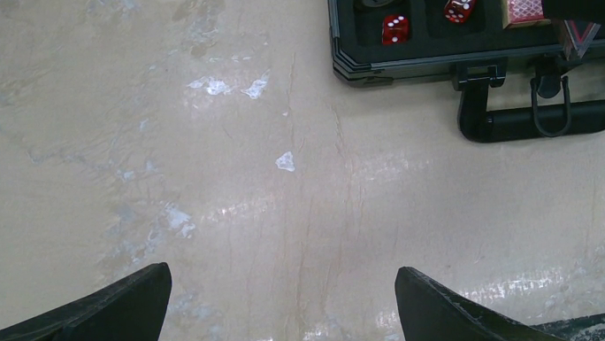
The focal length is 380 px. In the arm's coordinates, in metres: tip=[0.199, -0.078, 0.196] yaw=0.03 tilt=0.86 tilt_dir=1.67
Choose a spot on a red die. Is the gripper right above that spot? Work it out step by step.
Red die: at (396, 27)
Going straight down, the gripper lands at: (307, 240)
Gap right in the picture ≈ 0.067 m
Gap up in the picture ≈ 0.161 m
Picture right, in the arm's axes = (cos(yaw), sin(yaw)) = (cos(0.03), sin(0.03)) = (1.000, 0.030)
Picture up, in the arm's axes = (-sin(yaw), cos(yaw)) = (-0.030, 1.000)
Move = gap right · picture right + gap up · picture up = 0.067 · (1.000, 0.030) + 0.161 · (-0.030, 1.000) = (0.062, 0.163) m
New position = tip + move = (0.199, -0.078) + (0.062, 0.163) = (0.261, 0.085) m
Length of the move = √(0.062² + 0.163²) = 0.174 m
Lined up (within 0.02 m)? 0.174 ≥ 0.02, so no
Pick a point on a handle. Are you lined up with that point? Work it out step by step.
Handle: at (592, 116)
Going straight down, the gripper lands at: (307, 240)
Gap right in the picture ≈ 0.225 m
Gap up in the picture ≈ 0.103 m
Picture right, in the arm's axes = (cos(yaw), sin(yaw)) = (cos(0.03), sin(0.03)) = (1.000, 0.030)
Picture up, in the arm's axes = (-sin(yaw), cos(yaw)) = (-0.030, 1.000)
Move = gap right · picture right + gap up · picture up = 0.225 · (1.000, 0.030) + 0.103 · (-0.030, 1.000) = (0.222, 0.110) m
New position = tip + move = (0.199, -0.078) + (0.222, 0.110) = (0.421, 0.032) m
Length of the move = √(0.222² + 0.110²) = 0.248 m
Lined up (within 0.02 m)? 0.248 ≥ 0.02, so no
